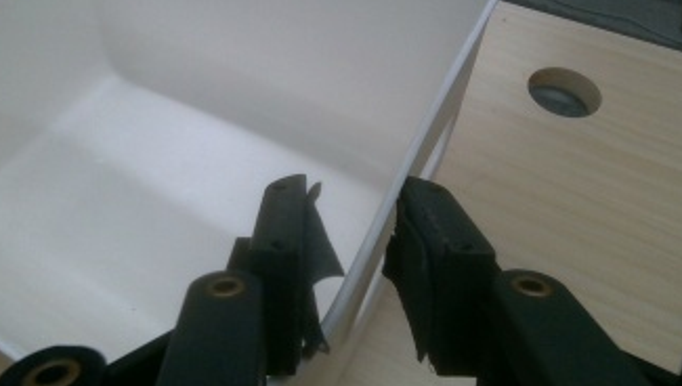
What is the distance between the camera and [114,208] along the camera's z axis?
252mm

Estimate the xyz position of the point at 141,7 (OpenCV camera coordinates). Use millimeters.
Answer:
(-126, -118, 278)

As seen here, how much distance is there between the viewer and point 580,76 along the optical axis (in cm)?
33.5

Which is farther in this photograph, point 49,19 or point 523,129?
point 523,129

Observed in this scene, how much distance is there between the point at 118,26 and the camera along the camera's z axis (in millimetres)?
284

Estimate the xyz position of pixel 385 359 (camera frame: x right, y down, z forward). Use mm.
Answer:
(21, 80, 223)

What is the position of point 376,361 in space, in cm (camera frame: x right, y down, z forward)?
(1.7, 8.1, 22.2)

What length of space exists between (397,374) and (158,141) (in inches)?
7.57

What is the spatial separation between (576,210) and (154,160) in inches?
9.88

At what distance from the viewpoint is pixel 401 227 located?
0.09 m

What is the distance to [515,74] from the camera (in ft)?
1.09

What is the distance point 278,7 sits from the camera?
0.24 metres

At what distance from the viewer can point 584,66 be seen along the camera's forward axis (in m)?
0.34

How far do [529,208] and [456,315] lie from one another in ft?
0.71

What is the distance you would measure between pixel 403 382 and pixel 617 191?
17.4 centimetres

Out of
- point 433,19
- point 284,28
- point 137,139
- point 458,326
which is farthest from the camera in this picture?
point 137,139

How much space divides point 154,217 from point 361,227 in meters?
0.12

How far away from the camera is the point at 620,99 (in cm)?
32.2

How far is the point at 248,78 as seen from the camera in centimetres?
27.4

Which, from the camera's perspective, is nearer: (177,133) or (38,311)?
(38,311)

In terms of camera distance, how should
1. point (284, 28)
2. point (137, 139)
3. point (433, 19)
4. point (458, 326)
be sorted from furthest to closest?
point (137, 139) → point (284, 28) → point (433, 19) → point (458, 326)

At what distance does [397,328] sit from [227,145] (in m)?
0.14
